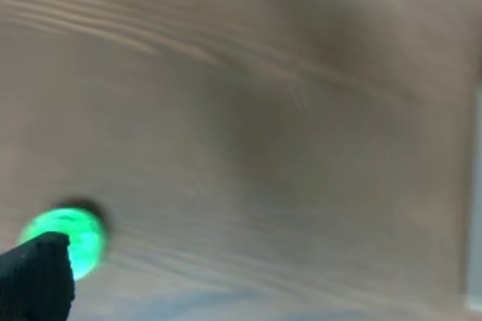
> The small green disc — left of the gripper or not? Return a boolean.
True
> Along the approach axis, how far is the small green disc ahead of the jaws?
About 7.6 in
